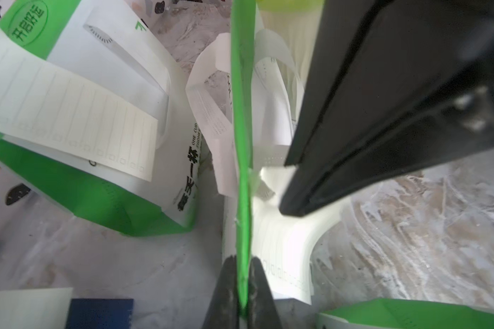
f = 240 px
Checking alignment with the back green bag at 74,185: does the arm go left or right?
left
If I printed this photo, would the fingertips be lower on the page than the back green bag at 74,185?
yes
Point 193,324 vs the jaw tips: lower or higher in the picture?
lower
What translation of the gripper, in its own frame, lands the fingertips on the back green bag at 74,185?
left by 15.2 cm, down by 4.6 cm, forward by 10.9 cm
